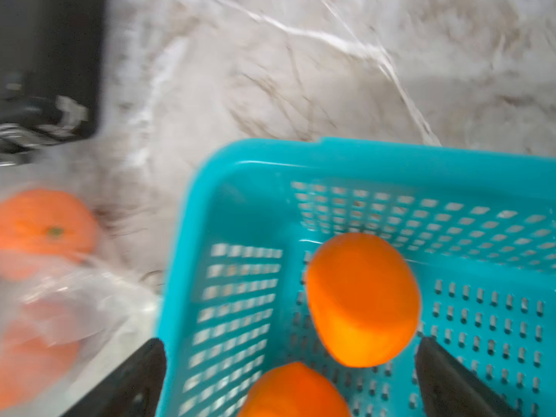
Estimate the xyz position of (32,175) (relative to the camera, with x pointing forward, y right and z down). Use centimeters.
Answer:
(31.5, -28.7, -3.6)

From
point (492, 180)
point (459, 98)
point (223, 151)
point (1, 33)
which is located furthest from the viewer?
point (1, 33)

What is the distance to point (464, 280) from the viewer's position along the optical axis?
179 millimetres

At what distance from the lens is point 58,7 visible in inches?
10.24

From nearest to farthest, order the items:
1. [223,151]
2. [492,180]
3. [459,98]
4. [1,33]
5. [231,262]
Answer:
[492,180] < [223,151] < [231,262] < [459,98] < [1,33]

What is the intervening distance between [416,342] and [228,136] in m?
0.227

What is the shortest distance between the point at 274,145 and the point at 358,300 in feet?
0.286

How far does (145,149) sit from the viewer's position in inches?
10.91

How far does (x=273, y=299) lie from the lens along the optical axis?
20.1 centimetres

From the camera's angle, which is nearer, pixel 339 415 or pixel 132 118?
pixel 339 415

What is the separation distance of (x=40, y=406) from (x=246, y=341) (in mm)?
248

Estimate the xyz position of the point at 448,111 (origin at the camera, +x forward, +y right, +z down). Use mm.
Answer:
(202, 140, -74)

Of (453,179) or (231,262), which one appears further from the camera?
(231,262)

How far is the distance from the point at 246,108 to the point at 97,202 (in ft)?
0.606

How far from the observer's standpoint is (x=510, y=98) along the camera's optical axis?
0.628 feet

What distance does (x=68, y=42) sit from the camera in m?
0.267

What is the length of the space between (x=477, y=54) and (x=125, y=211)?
1.151 ft

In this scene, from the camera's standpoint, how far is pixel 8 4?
27.0cm

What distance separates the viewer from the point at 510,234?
0.125 meters

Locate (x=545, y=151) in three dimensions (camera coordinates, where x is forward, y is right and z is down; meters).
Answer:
(0.180, 0.198, -0.039)

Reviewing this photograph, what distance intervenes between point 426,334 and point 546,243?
93mm

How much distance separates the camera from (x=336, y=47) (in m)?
0.236
